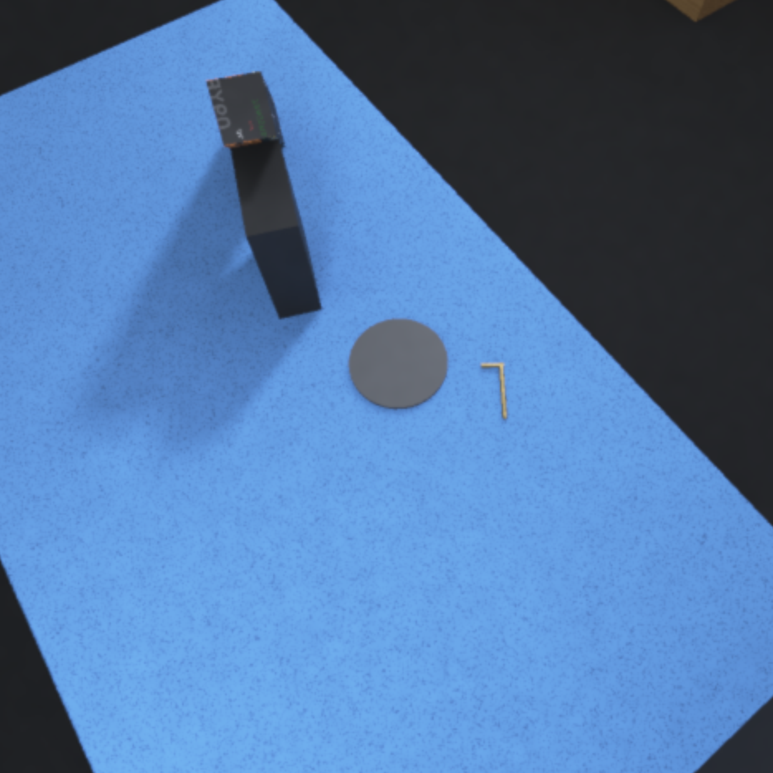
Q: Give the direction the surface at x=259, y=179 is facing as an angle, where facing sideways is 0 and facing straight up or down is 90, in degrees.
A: 90
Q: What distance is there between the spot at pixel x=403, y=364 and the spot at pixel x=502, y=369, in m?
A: 0.089
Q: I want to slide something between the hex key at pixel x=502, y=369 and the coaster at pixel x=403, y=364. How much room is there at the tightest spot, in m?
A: 0.030
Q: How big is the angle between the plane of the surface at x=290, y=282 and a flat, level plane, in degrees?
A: 90
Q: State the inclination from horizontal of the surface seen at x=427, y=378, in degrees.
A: 0
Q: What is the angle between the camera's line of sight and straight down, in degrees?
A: 24
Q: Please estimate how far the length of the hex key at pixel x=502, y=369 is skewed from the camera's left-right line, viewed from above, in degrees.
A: 89
